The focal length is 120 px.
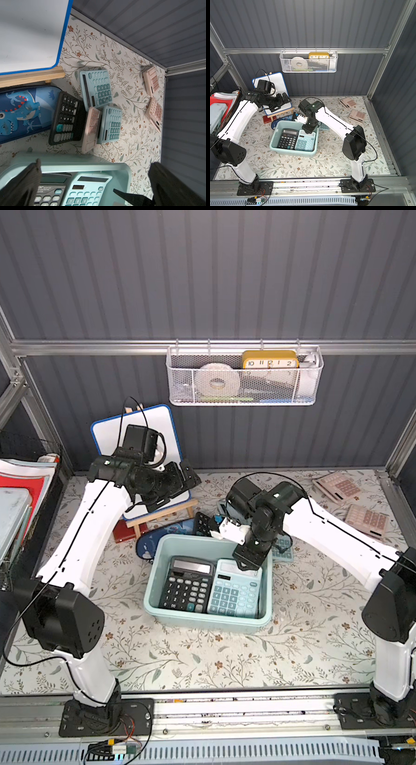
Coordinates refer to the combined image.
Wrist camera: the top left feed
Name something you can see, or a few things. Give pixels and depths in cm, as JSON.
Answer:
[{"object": "blue dinosaur pencil case", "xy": [0, 115], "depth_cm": 22.2}]

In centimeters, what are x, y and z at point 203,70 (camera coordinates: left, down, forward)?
(-53.2, -16.2, 66.6)

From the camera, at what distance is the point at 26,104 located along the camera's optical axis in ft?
0.811

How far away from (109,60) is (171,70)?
513 millimetres

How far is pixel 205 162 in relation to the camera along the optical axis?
0.612 meters

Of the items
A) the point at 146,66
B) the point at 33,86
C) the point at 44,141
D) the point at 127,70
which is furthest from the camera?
the point at 146,66

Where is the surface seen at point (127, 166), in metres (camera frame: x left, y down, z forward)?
(-0.062, 0.155, 0.310)

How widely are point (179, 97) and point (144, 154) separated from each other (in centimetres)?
39.2

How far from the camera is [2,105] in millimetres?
224

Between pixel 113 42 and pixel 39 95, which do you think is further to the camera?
pixel 113 42

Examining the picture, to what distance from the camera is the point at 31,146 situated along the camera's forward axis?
0.290m

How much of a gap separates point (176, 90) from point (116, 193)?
70.0 centimetres

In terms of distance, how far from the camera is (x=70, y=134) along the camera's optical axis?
32.1cm

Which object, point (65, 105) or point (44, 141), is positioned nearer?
point (65, 105)

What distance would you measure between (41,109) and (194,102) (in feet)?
2.507

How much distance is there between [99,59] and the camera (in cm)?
42.7

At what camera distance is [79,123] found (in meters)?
0.356

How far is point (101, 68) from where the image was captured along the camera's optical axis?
1.427 feet
